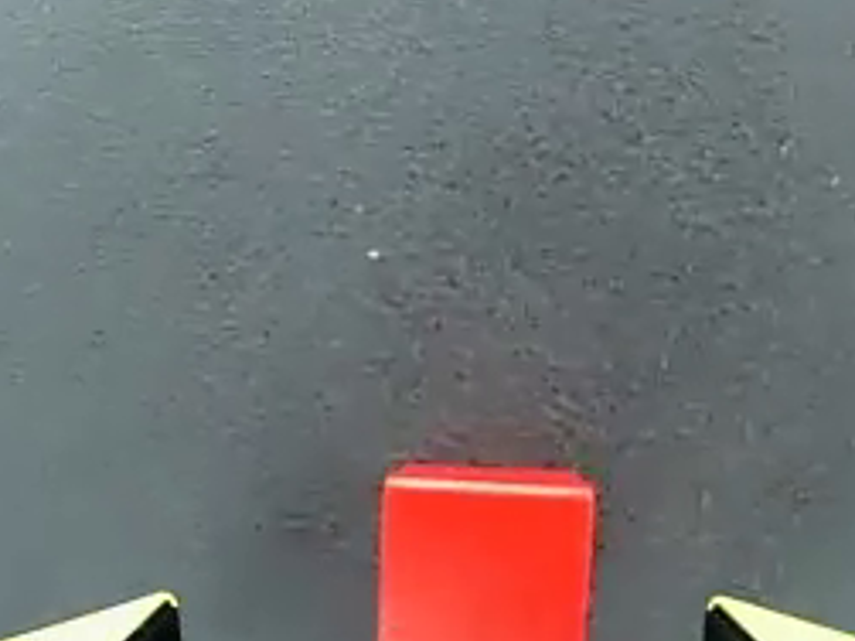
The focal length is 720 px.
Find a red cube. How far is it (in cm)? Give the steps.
Position in the image: (482, 574)
Opposite edges: (380, 572), (595, 579)
Span in the image = sqrt((595 - 380)**2 + (579 - 572)**2) = 215 px
Real span ~ 3.2 cm
Distance from the camera = focal length * real span / span in the image = 720 * 3.2 / 215 = 10.7 cm
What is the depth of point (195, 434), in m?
0.14
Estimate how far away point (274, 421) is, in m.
0.14
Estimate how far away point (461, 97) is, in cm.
13.9
